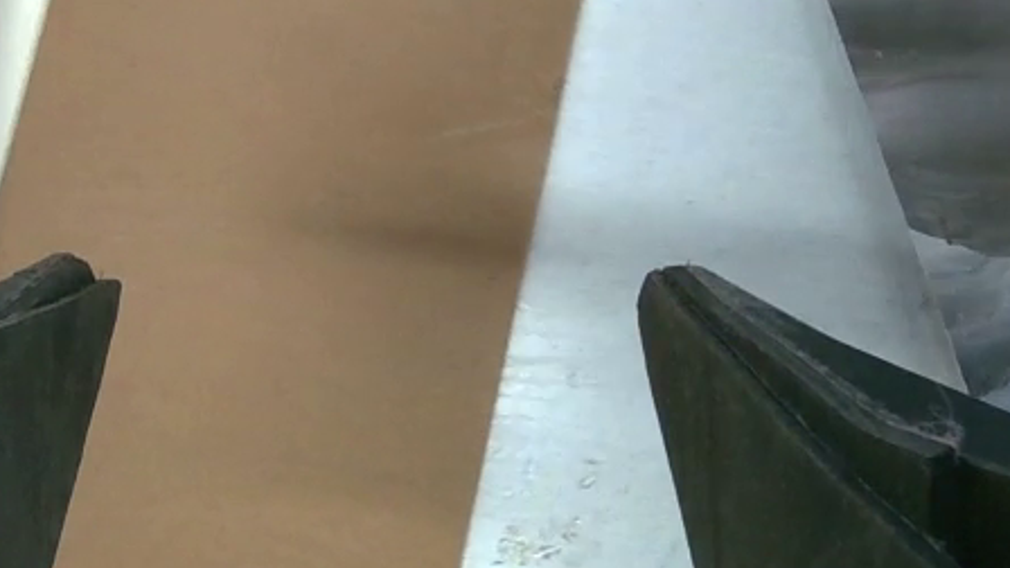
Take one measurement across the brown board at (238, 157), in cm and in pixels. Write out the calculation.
True size ≈ 12.2 cm
Endpoints: (23, 115), (534, 215)
Apparent size = √((534 − 23)² + (215 − 115)²) = 521 px
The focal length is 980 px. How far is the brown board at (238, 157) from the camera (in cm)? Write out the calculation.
Distance = focal length × true size / apparent size = 980 × 12.2 / 521 = 22.9 cm
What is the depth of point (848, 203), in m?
0.20
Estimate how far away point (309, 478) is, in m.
0.23
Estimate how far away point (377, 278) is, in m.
0.22
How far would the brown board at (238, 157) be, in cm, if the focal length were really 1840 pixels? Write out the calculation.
Distance = focal length × true size / apparent size = 1840 × 12.2 / 521 = 43.1 cm
